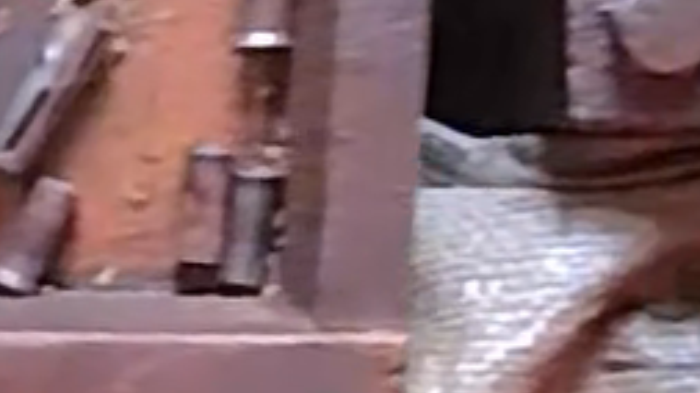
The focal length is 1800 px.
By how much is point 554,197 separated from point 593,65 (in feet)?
0.107

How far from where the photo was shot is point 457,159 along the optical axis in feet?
1.327

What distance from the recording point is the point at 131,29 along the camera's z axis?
15.09 inches

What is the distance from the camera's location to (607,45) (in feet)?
1.181

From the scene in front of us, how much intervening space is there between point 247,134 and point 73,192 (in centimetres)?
4.0

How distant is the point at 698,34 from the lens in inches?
14.01

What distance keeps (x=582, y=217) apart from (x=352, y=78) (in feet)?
0.229

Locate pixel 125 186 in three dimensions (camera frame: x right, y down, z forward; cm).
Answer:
(-4.8, -0.2, 38.6)

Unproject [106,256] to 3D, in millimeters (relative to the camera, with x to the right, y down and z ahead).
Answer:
(-53, 13, 386)

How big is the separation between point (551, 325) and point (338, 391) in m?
0.056

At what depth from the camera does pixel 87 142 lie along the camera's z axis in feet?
1.265

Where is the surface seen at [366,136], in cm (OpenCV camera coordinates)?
(0.3, -1.1, 33.6)

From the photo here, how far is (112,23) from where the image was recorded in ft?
1.253

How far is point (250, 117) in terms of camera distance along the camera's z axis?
387 mm

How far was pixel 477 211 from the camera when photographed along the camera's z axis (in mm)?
388

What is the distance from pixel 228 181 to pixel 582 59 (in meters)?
0.077

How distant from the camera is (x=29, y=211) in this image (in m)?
0.376

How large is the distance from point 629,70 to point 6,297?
13.7 centimetres
